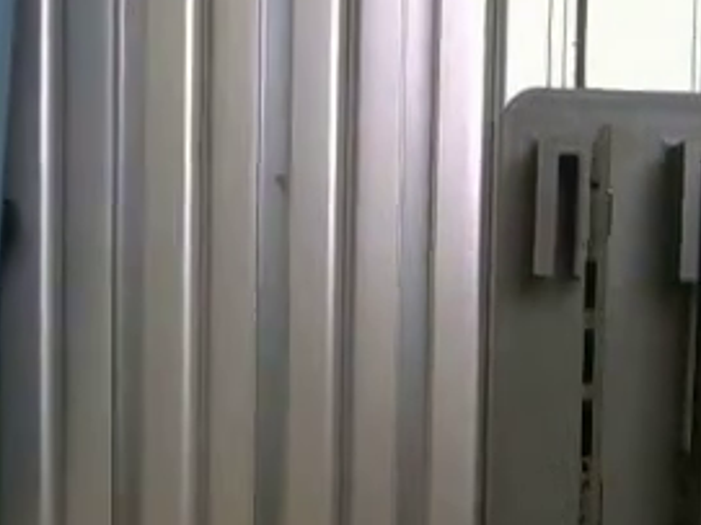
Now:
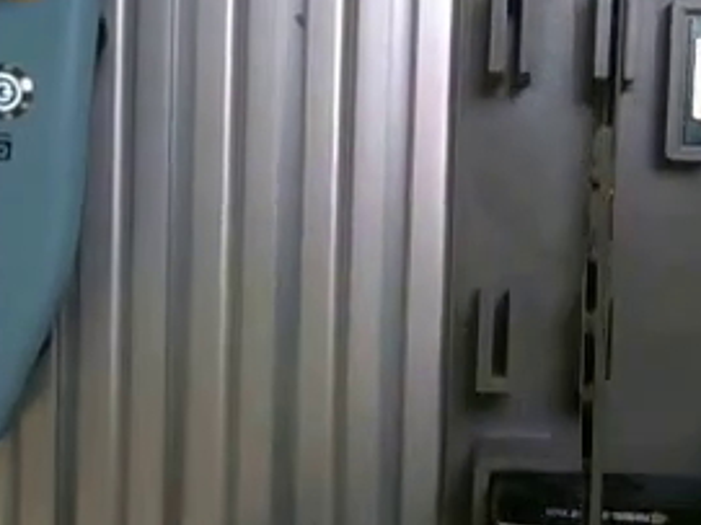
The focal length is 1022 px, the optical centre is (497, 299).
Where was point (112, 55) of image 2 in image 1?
[34, 226]
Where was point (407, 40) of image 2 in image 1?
[422, 210]
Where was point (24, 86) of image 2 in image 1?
out of view
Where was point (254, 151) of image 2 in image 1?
[222, 361]
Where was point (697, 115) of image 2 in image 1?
out of view
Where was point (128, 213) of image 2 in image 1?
[59, 442]
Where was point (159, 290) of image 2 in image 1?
out of view
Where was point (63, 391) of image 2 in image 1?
out of view
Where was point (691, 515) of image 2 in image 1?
out of view
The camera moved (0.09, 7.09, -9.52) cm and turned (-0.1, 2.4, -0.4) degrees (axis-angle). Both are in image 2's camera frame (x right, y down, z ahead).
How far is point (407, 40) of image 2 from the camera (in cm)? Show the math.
Same point in image 1: (422, 210)
Lens distortion: small
Without the rotation = (422, 210) rotated by (0.1, -2.4, 0.4) degrees = (379, 207)
Parallax in y = 207 - 40 = 167 px
Pixels from centre = 207 - 299 = -92 px
Depth = (focal length * move down - pixels from centre * move ahead) / parallax = (1022 * 7.09 - (-92) * (-9.52)) / 167 = (7245.98 - 875.84) / 167 = 6370.14 / 167 = 38.1 cm
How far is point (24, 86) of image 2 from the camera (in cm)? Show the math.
Same point in image 1: out of view, so can't triangulate
Depth ~ 33.0 cm
